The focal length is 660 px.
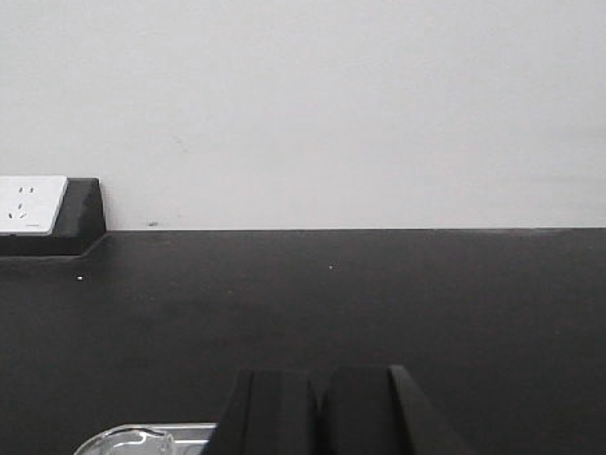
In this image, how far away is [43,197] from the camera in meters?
0.787

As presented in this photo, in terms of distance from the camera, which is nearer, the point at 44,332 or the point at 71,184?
the point at 44,332

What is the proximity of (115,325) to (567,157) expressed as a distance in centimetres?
55.0

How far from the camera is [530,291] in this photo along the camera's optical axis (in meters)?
0.645

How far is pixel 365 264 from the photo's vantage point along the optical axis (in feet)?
2.351

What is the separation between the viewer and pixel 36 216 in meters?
0.769

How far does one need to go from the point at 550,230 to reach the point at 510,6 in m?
0.270

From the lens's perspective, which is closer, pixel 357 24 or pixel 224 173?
pixel 357 24

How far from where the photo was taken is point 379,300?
2.062 ft

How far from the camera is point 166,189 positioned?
825 millimetres

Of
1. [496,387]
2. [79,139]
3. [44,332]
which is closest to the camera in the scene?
[496,387]

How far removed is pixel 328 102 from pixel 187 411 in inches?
17.20

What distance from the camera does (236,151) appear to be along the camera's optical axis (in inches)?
31.74

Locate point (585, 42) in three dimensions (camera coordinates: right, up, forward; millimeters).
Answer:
(318, 209, 751)

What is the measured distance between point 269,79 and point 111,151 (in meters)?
0.212

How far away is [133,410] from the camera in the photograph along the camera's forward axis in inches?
18.31

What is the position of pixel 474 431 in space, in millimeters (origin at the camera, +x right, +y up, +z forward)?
(112, -134, 433)

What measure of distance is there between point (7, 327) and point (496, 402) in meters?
0.420

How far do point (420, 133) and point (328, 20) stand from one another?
16.8cm

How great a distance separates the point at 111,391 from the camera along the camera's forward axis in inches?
19.28

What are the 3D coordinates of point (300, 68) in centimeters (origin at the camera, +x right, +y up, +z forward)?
(-0.3, 18.4, 77.3)

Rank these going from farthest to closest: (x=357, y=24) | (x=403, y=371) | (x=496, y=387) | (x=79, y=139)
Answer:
(x=79, y=139) > (x=357, y=24) > (x=496, y=387) > (x=403, y=371)
